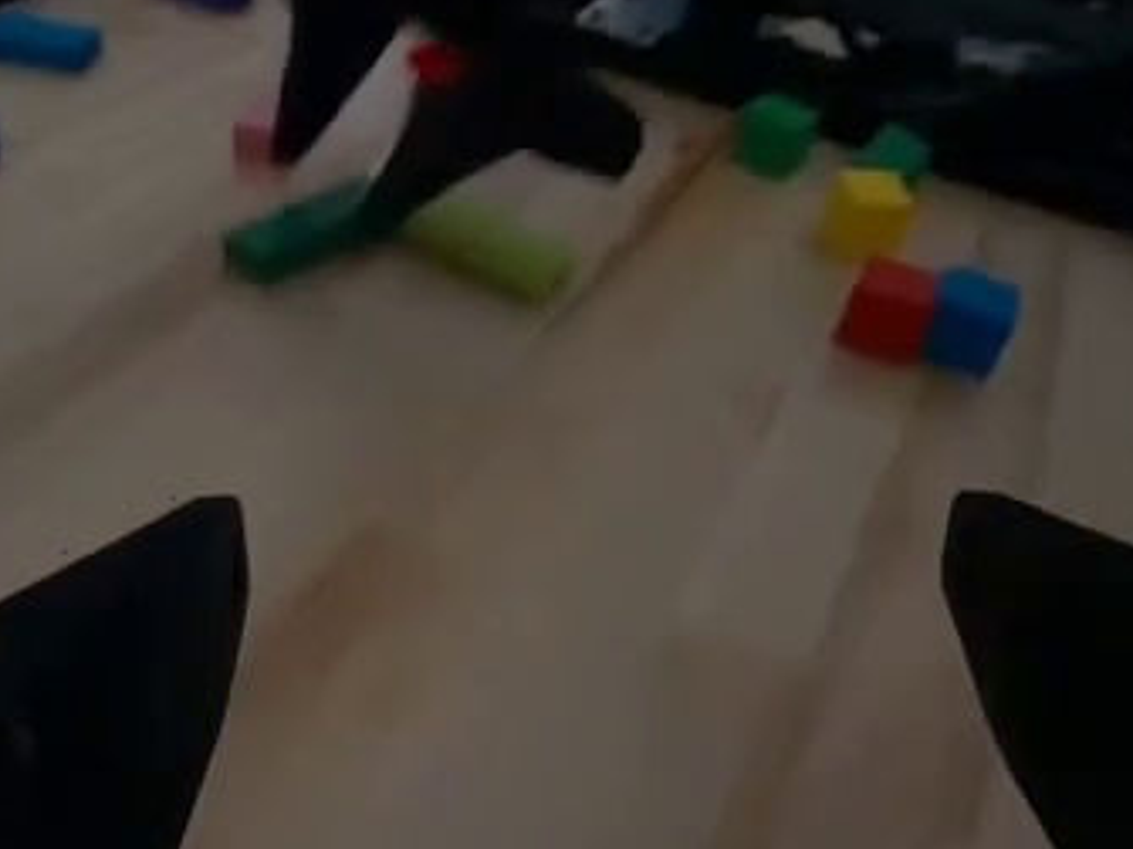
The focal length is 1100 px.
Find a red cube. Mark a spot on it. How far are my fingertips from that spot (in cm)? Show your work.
Where the fingertips would meet: at (609, 553), depth ≈ 11.0 cm
Red cube: at (887, 316), depth ≈ 43.5 cm
Ahead = object depth - fingertip depth = 43.5 - 11.0 = 32.5 cm
Right of the fingertips ≈ 14.1 cm
Down from the fingertips ≈ -3.7 cm
Total distance = sqrt(ahead^2 + right^2 + down^2) = sqrt(32.5^2 + 14.1^2 + (-3.7)^2) = 35.6 cm
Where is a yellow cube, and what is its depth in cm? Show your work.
Pixel: (874, 201)
Edges: (823, 216), (911, 216)
Size in pixels = 911 - 823 = 88 px
True size ≈ 3.8 cm
Depth = focal length * true size / size in pixels = 1100 * 3.8 / 88 = 47.5 cm
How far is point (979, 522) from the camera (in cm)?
10.2
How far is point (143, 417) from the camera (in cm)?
36.7
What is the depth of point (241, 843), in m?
0.258
